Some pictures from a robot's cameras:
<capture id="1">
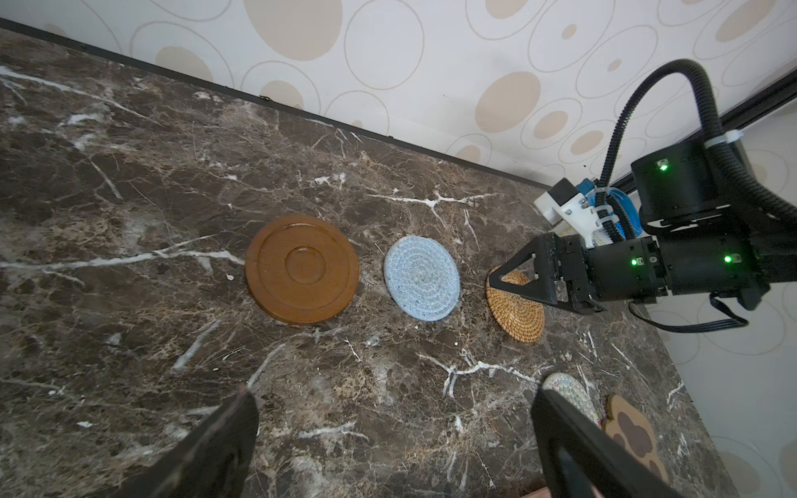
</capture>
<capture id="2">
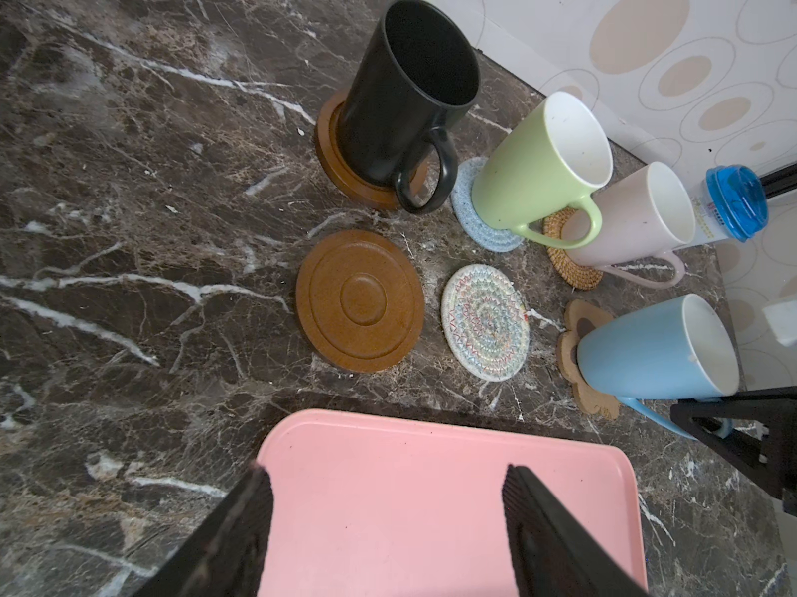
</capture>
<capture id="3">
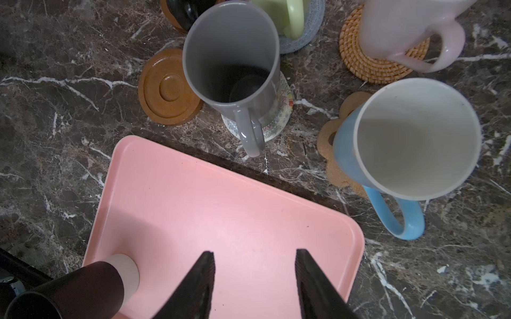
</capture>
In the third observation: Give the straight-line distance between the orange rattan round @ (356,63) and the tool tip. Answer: The orange rattan round @ (356,63) is 256 millimeters away.
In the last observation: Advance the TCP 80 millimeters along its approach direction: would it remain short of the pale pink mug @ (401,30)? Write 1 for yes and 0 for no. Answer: 1
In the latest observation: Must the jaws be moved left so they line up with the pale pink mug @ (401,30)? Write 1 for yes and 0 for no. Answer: 0
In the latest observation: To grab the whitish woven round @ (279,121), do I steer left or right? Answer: Right, judging by the image.
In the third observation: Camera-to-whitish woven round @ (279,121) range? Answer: The camera is 248 millimeters from the whitish woven round @ (279,121).
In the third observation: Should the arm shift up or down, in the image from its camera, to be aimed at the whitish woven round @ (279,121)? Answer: It has to go up to point at the whitish woven round @ (279,121).
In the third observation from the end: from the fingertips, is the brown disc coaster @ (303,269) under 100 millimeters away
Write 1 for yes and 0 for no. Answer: 0
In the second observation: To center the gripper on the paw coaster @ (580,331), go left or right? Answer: Right for the paw coaster @ (580,331).
